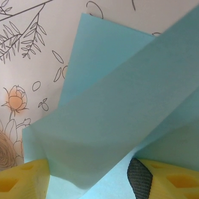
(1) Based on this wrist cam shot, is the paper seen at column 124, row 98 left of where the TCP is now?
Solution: No
